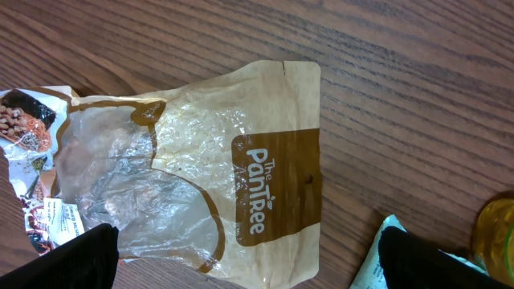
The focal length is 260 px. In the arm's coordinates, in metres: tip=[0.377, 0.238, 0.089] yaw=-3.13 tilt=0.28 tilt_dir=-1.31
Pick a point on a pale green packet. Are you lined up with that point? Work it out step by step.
Pale green packet: pixel (373, 272)
Spot straight below the gripper: (262, 185)
Offset right in the image: about 0.072 m
Offset up in the image: about -0.059 m
Image right, in the arm's axes = (cos(yaw), sin(yaw)) = (cos(-3.13), sin(-3.13)) = (-1.000, -0.012)
Image up, in the arm's axes = (-sin(yaw), cos(yaw)) = (0.012, -1.000)
Move = offset right * image right + offset up * image up = 0.072 * (-1.000, -0.012) + (-0.059) * (0.012, -1.000) = (-0.073, 0.058) m
New position = tip + move = (0.377, 0.238) + (-0.073, 0.058) = (0.304, 0.296) m
Distance to move = sqrt((-0.073)^2 + 0.058^2) = 0.093 m
Lined up (within 0.02 m)? 0.093 >= 0.02, so no
